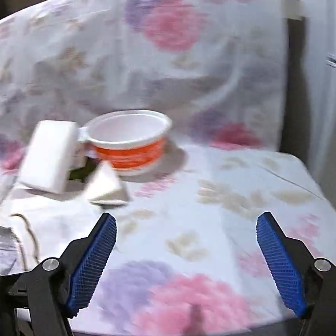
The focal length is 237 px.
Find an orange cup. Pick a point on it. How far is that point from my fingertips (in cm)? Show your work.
Where the fingertips would meet: at (186, 221), depth ≈ 12.9 cm
Orange cup: at (129, 144), depth ≈ 33.3 cm
Ahead = object depth - fingertip depth = 33.3 - 12.9 = 20.4 cm
Right of the fingertips ≈ -8.0 cm
Down from the fingertips ≈ -5.3 cm
Distance = √(ahead² + right² + down²) = √(20.4² + (-8.0)² + (-5.3)²) = 22.5 cm
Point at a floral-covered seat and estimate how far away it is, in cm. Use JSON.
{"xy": [221, 202], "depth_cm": 31.2}
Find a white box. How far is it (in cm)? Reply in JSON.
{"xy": [49, 160], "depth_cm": 28.3}
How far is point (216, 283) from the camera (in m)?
0.209
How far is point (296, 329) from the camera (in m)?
0.156
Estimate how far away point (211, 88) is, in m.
0.415
